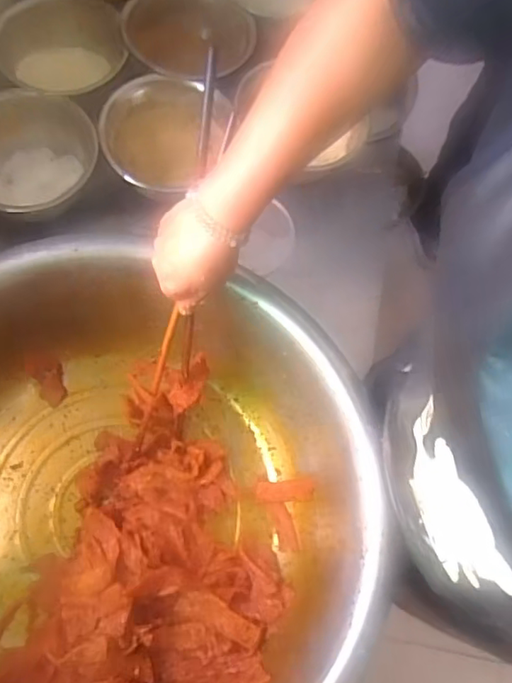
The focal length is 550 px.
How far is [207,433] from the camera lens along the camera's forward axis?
27.80 inches

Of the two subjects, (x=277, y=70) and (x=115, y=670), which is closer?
(x=277, y=70)

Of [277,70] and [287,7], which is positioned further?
[287,7]

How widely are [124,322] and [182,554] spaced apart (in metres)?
0.290

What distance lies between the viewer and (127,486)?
0.629 meters

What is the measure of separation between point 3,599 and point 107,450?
0.206 m

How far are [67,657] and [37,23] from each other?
844 millimetres

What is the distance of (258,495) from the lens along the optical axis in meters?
0.668

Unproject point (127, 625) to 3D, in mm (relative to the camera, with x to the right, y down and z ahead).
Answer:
(-137, 300, 547)

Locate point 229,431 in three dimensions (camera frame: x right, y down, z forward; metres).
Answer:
(-0.038, 0.119, 0.707)

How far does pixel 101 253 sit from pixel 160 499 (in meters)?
0.283

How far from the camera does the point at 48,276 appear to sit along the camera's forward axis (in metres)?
0.588

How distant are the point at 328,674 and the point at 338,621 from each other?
53 millimetres

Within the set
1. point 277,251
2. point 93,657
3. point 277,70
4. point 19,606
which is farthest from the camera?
point 277,251

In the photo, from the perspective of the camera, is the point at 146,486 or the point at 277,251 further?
the point at 277,251

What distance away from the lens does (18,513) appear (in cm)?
62.5

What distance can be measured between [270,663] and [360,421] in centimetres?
26.7

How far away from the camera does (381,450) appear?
535mm

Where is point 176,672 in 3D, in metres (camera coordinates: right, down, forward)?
(-0.088, 0.365, 0.574)

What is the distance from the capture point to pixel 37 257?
1.879ft

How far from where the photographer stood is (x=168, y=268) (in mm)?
513

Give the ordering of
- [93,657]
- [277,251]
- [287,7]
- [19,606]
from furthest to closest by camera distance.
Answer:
[287,7], [277,251], [19,606], [93,657]

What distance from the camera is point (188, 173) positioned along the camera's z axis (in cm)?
87.8
